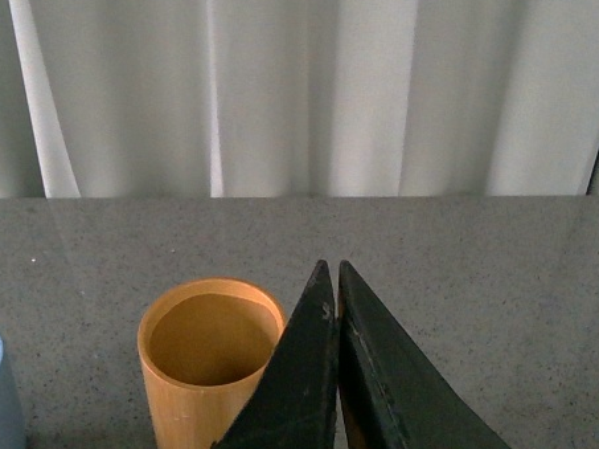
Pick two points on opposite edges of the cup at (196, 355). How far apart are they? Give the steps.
Actual size ≈ 9.5 cm
Opposite edges: (156, 438), (234, 280)
Size in pixels = √((234 - 156)² + (438 - 280)²) = 176 px
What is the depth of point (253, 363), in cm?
33.5
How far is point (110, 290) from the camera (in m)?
0.492
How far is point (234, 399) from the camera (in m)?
0.257
